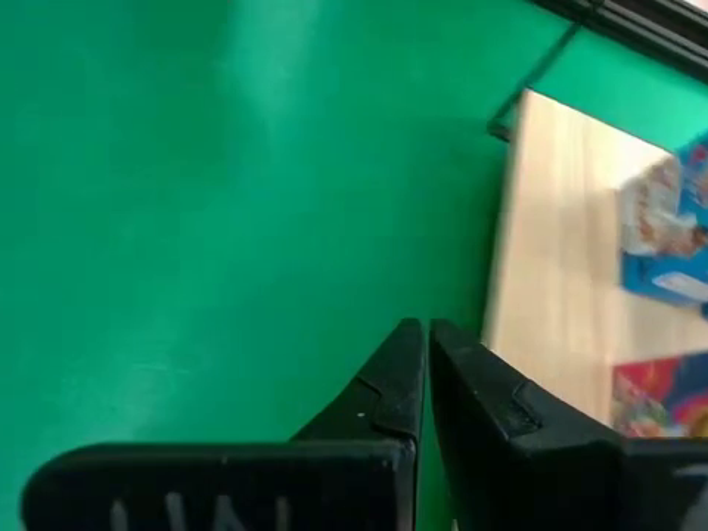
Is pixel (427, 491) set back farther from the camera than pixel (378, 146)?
no
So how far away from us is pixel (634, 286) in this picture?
26.0 centimeters
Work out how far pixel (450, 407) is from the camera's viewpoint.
8.2 centimeters
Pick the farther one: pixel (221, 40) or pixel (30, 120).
pixel (221, 40)
